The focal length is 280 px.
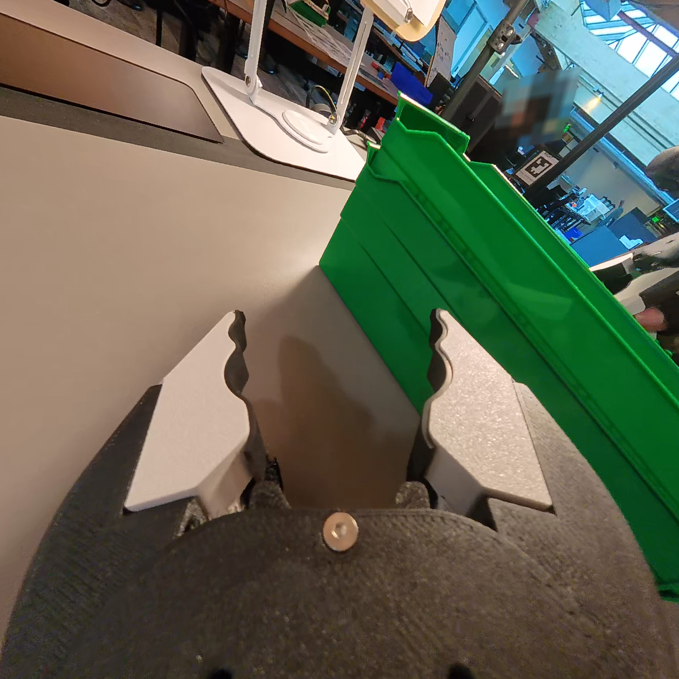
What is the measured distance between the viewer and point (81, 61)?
0.235 metres

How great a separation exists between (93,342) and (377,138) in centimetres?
58.4

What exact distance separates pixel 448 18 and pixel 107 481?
7.201 metres

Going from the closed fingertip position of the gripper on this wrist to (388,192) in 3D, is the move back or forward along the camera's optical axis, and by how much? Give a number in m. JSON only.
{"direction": "forward", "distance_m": 0.027}

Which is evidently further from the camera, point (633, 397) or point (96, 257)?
point (96, 257)

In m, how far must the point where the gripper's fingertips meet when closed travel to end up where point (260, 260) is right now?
0.103

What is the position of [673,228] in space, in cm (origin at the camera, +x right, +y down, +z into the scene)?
(480.5, -159.5, 409.8)

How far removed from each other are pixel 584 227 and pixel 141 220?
583.0 cm

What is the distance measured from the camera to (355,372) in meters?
0.210

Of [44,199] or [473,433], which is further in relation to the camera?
[44,199]

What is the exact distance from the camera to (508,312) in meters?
0.149

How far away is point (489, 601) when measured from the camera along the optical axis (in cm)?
4.3

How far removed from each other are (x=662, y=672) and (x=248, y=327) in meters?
0.185

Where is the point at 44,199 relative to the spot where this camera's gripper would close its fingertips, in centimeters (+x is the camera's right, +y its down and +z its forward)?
(-16.3, -6.1, 0.4)

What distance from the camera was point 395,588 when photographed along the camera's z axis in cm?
4.4

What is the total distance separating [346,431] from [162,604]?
142 mm

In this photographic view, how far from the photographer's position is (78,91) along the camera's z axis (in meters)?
0.214

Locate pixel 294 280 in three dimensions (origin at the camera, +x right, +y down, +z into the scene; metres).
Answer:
(-0.036, -0.047, 0.229)

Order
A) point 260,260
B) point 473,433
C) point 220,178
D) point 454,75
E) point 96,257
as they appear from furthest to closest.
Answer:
point 454,75 > point 220,178 > point 260,260 > point 96,257 > point 473,433

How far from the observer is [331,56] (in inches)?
55.61

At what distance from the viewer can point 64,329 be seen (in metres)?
0.130

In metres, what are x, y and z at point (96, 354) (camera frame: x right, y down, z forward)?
(-0.112, 0.007, 0.131)

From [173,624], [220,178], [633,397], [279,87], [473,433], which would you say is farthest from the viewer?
[279,87]

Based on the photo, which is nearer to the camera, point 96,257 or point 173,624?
point 173,624

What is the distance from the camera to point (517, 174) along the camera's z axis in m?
2.501

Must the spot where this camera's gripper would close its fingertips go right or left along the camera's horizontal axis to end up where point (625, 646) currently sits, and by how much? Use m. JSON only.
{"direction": "right", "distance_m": 0.041}

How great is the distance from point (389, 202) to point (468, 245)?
0.193 feet
